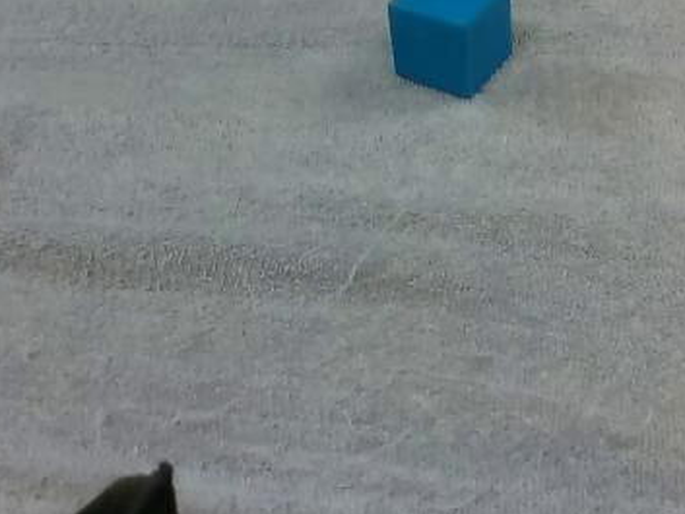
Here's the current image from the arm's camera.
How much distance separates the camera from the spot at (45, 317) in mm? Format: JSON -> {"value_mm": 463}
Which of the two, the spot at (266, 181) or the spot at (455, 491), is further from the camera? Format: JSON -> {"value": "spot at (266, 181)"}
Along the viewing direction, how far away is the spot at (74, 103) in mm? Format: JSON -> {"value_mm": 557}
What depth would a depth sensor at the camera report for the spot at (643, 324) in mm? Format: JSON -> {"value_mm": 414}
